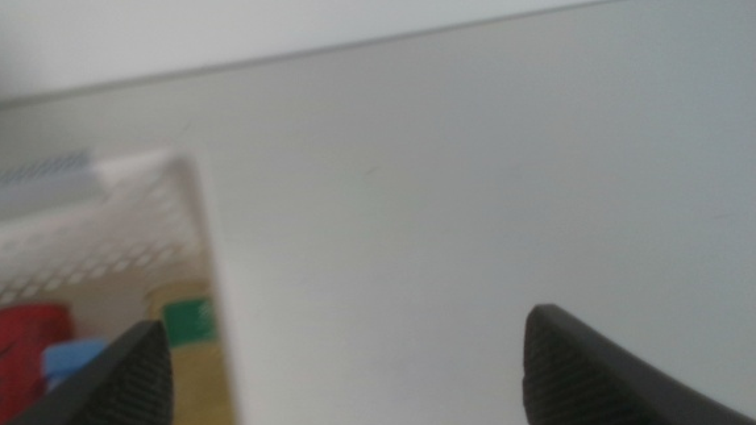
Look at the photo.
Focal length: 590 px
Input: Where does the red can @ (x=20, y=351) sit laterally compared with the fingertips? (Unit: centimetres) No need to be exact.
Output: left: 20 centimetres
